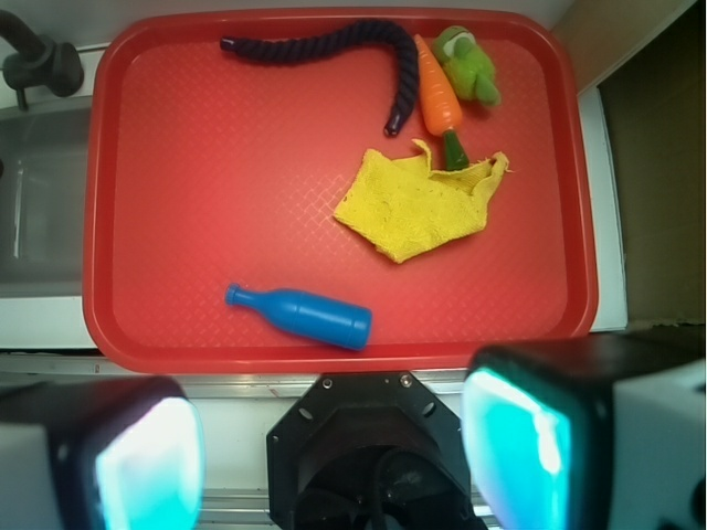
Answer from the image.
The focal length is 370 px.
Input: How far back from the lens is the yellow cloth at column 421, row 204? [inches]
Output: Approx. 10.5 inches
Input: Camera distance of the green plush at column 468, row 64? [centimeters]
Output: Approx. 27.8 centimeters
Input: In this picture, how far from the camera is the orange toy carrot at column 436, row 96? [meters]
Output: Approx. 0.282 meters
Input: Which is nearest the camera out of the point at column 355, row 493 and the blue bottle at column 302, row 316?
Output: The point at column 355, row 493
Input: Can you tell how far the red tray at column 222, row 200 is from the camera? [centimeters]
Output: Approx. 29.3 centimeters
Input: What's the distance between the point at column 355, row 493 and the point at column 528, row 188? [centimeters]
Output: Approx. 26.5 centimeters
